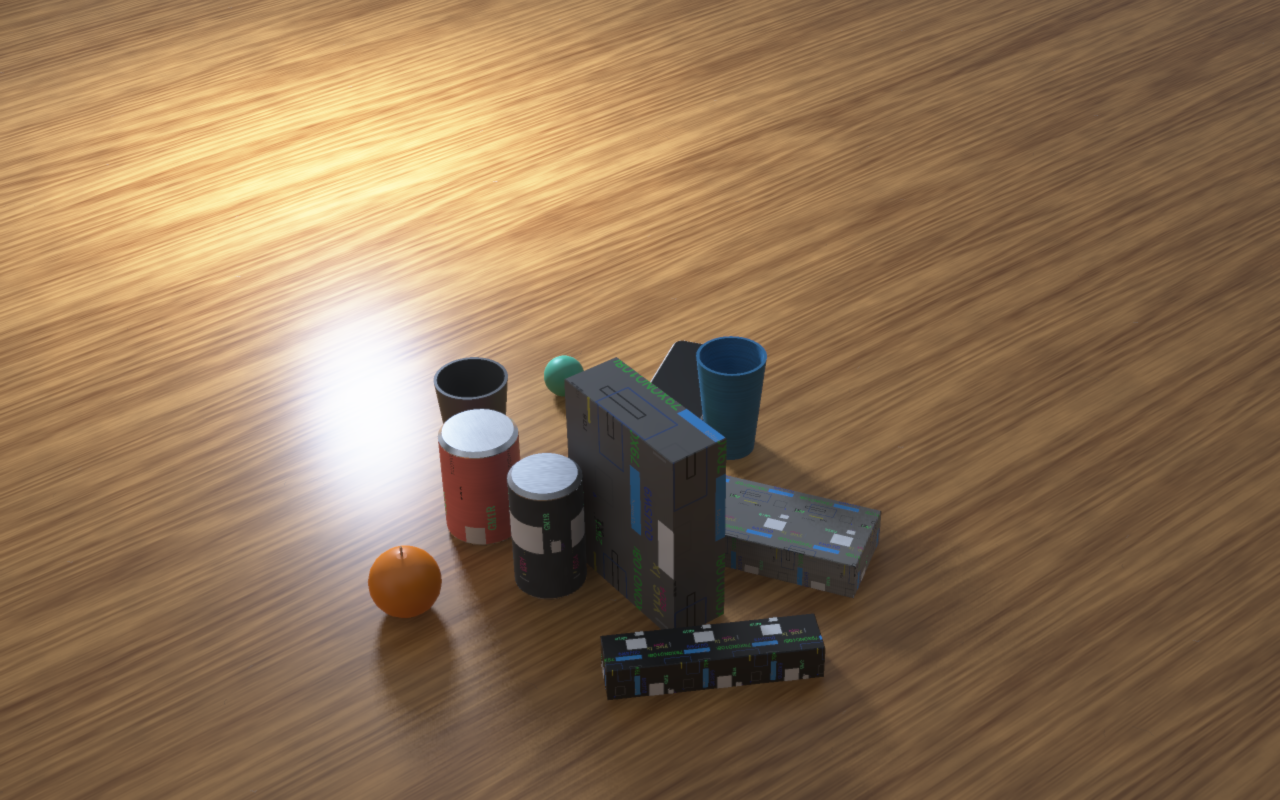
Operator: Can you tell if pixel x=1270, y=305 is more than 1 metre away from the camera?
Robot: Yes.
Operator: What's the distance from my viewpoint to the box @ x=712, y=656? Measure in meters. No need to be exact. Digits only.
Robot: 1.5
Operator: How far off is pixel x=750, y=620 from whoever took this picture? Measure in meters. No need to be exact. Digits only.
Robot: 1.5
